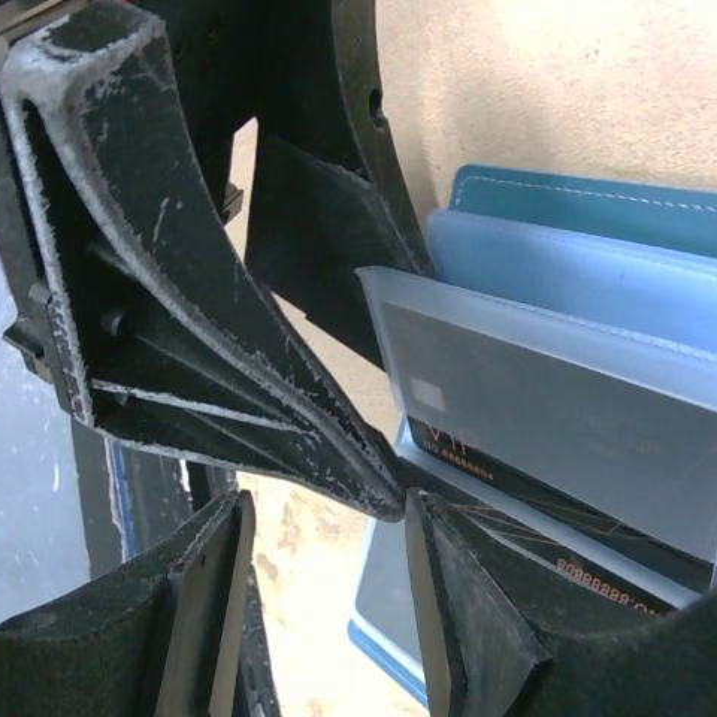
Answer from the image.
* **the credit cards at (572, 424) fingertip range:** 58 mm
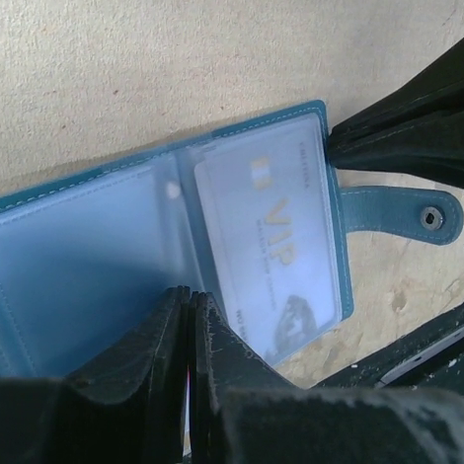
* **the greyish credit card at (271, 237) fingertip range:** 40 mm
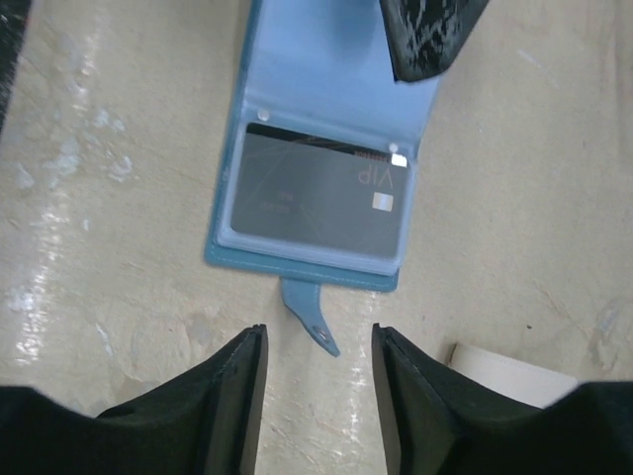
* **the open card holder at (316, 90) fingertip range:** 133 mm
